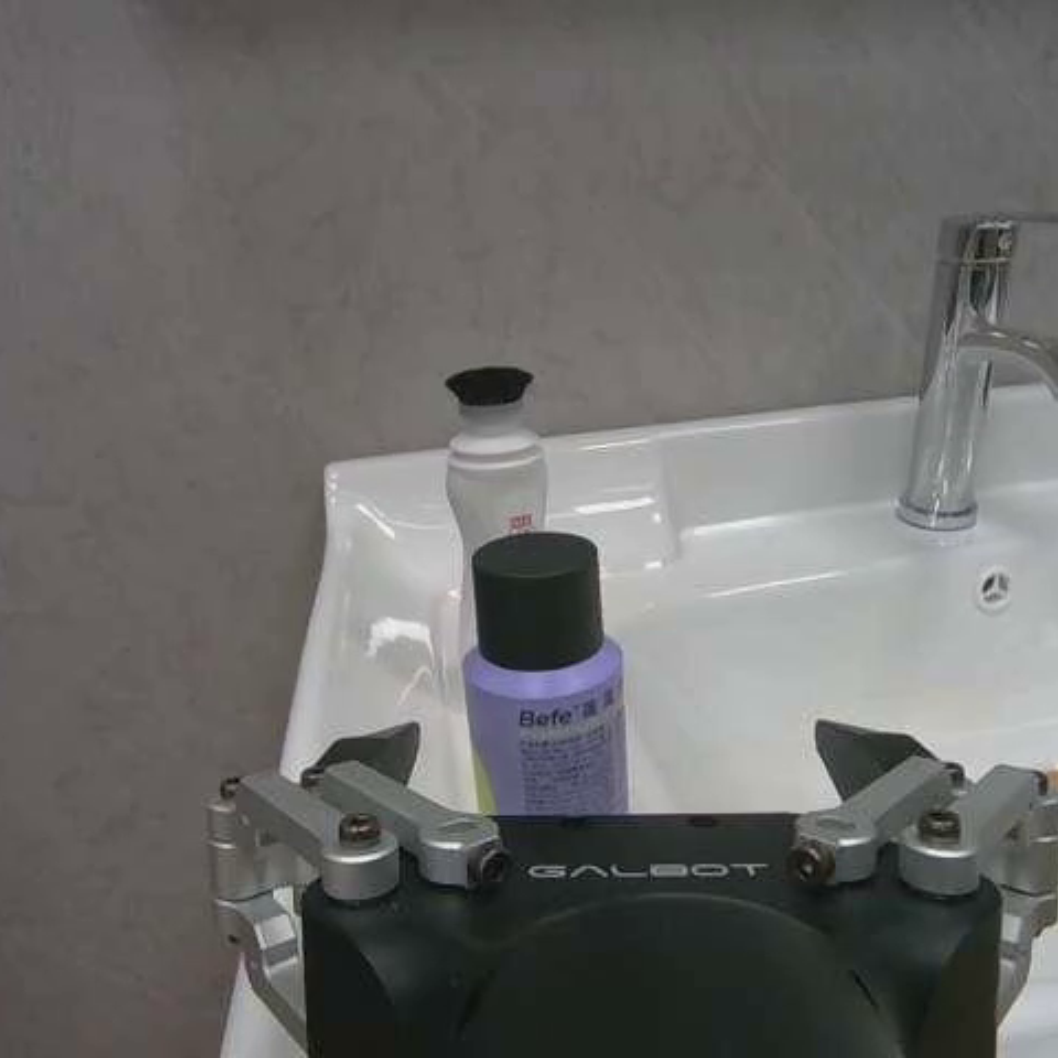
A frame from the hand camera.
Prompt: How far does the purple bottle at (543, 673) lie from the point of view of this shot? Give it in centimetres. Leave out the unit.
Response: 22.4

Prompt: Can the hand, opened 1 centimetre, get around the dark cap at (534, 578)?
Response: Nope.

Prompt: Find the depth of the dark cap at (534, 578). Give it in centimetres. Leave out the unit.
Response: 21.9

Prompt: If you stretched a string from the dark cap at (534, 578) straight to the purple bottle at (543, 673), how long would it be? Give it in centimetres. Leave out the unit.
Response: 2.5

